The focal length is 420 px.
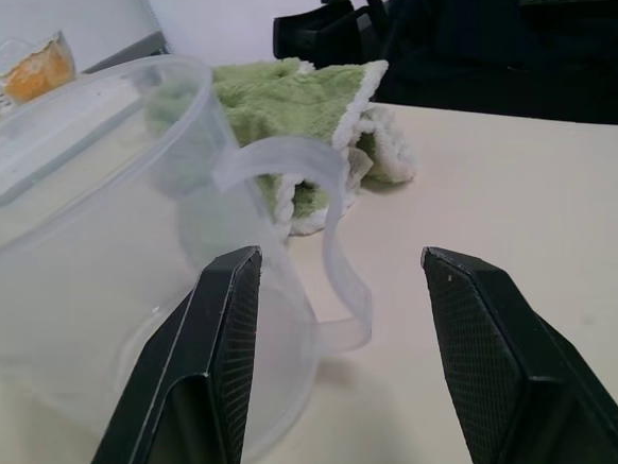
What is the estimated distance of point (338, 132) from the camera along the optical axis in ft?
0.714

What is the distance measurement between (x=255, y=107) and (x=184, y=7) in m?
0.768

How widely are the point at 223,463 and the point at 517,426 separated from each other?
0.045m

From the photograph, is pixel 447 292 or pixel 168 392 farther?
pixel 447 292

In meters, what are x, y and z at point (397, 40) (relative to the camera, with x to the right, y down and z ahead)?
(0.179, -0.387, 0.854)

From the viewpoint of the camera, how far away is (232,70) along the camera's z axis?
283mm

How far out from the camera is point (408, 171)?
0.758 ft

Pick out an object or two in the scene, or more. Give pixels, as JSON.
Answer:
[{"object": "clear measuring cup", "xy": [92, 230]}]

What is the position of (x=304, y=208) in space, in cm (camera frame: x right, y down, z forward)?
(-0.2, -1.2, 22.3)

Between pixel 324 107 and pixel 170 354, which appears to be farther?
pixel 324 107

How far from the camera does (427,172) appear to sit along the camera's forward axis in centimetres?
25.0

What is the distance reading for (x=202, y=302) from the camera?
0.229ft

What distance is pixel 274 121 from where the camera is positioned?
9.51 inches

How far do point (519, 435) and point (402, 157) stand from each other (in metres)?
0.179

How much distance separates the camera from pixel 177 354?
6.1 cm

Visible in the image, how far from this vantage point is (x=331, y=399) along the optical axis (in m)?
0.155

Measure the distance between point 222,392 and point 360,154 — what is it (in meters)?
0.178

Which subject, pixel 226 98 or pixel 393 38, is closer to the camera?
pixel 226 98
